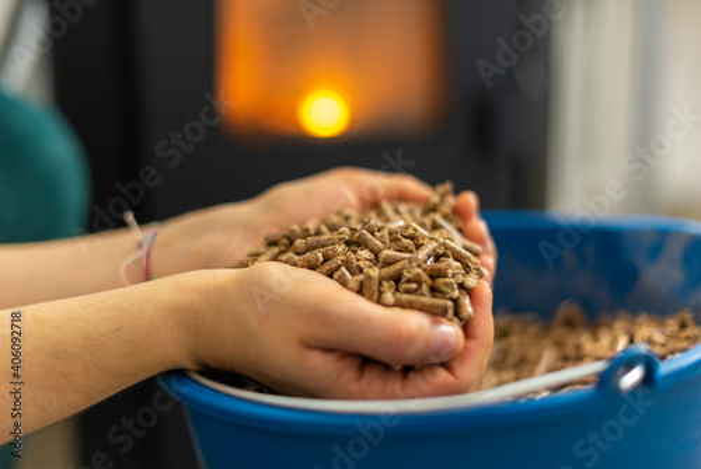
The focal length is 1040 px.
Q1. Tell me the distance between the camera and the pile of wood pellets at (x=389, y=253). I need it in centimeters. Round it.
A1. 56 cm.

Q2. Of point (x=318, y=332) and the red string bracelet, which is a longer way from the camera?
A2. The red string bracelet.

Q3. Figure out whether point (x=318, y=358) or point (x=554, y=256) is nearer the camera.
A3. Point (x=318, y=358).

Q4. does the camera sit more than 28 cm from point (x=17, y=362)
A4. Yes.

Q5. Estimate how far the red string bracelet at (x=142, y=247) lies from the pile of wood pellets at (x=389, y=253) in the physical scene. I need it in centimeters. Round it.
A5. 22 cm.

